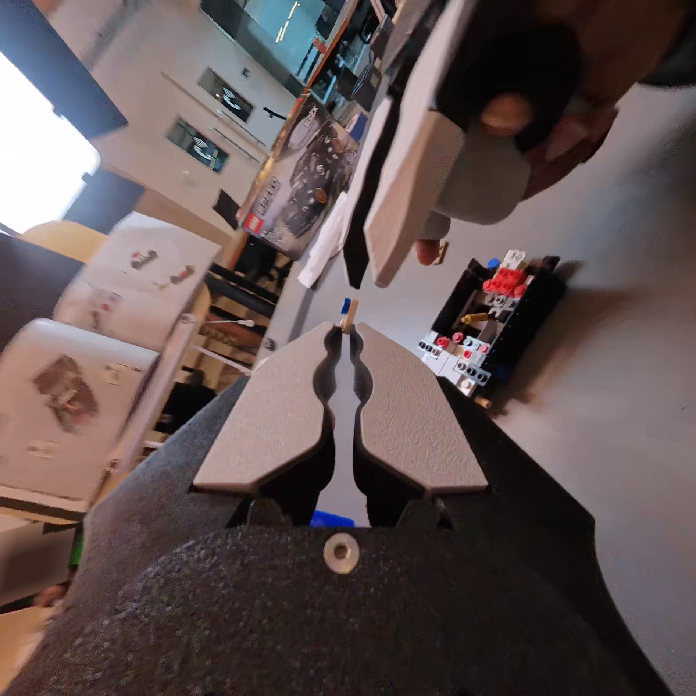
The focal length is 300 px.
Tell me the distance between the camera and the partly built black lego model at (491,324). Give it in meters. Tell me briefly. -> I'd estimate 0.193 m.
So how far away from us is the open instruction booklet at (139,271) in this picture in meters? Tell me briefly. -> It's roughly 0.394 m from the lens.
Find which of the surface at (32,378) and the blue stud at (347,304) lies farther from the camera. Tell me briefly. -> Looks like the surface at (32,378).
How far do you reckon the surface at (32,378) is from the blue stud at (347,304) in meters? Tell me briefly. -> Somewhere around 0.397 m.
